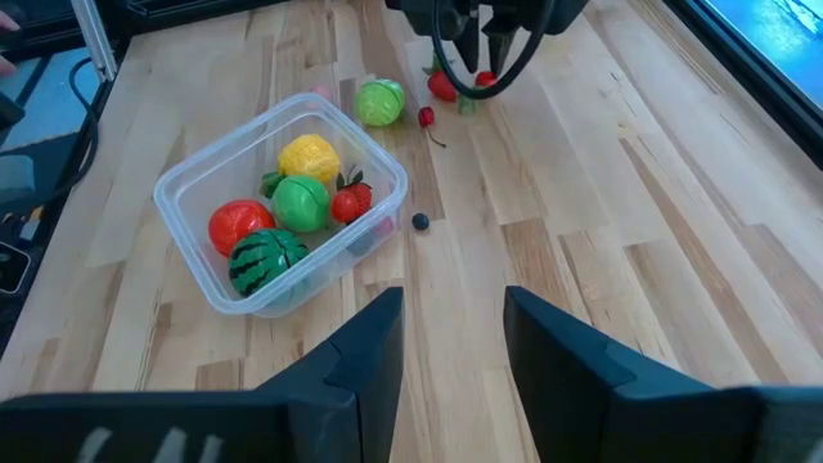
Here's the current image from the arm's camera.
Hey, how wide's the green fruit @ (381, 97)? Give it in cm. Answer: About 5.4 cm.
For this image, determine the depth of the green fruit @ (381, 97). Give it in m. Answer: About 0.449 m.
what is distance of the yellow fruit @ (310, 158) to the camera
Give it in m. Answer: About 0.391 m.
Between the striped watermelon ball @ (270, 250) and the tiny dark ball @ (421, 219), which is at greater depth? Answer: The tiny dark ball.
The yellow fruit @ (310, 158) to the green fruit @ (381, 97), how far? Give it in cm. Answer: About 11.4 cm.
